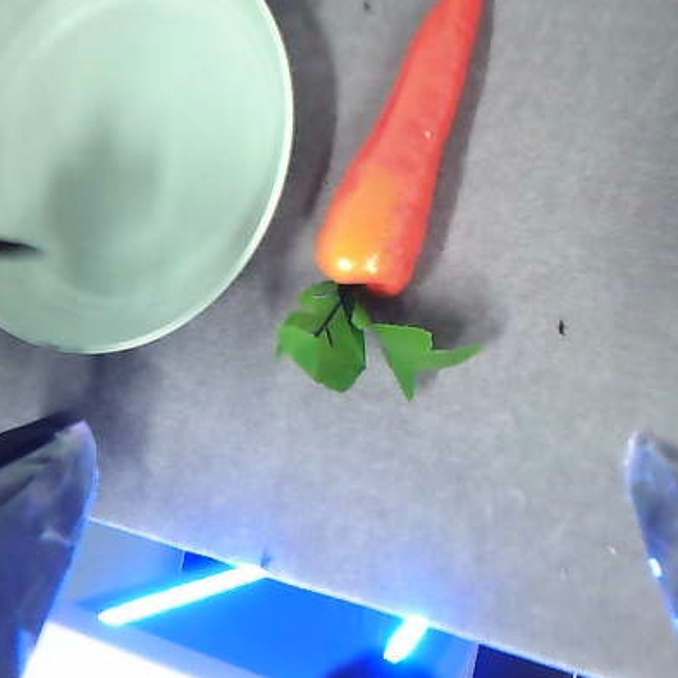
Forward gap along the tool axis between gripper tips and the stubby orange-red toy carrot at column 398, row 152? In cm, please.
around 19.5 cm
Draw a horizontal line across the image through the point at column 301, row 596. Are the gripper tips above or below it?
above
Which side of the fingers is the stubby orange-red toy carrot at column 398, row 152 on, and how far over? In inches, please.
right 0.5 in
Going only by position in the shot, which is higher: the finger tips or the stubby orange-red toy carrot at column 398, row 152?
the stubby orange-red toy carrot at column 398, row 152
